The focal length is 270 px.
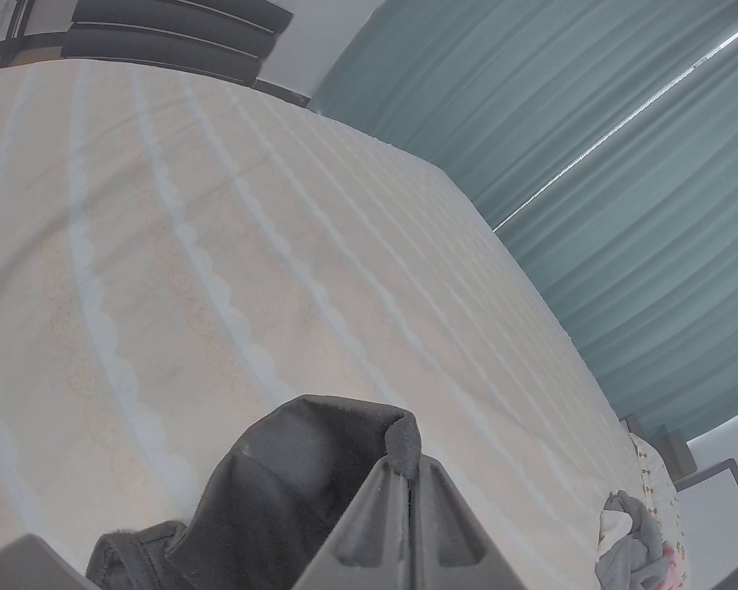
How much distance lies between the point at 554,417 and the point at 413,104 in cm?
169.3

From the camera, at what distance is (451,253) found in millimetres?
519

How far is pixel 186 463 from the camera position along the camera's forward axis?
11.2 centimetres

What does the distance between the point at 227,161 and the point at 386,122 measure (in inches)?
62.48

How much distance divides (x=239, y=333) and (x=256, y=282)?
0.048m

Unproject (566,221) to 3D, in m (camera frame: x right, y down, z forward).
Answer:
(0.927, -0.377, 1.089)

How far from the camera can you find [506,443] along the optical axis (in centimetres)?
26.6

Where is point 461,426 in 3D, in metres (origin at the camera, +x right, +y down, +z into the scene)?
(0.090, 0.130, 0.242)

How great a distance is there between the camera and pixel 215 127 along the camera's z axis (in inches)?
11.81

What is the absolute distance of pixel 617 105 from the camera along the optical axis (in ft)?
2.623

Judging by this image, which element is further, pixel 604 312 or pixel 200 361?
pixel 604 312

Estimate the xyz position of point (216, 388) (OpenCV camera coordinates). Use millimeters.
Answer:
(-90, 52, 146)

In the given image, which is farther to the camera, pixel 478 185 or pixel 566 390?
pixel 478 185

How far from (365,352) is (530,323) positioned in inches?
21.98

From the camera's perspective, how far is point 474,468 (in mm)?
215

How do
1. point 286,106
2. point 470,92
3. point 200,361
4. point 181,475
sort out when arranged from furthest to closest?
point 470,92 > point 286,106 > point 200,361 > point 181,475

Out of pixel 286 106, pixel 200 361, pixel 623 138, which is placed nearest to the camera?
pixel 200 361

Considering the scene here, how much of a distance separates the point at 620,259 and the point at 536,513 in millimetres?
1316

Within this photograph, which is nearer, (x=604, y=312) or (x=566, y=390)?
(x=566, y=390)

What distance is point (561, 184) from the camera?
106.5cm

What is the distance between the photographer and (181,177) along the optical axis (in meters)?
0.222

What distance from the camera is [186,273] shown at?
17.6cm

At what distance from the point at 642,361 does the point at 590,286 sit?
513mm
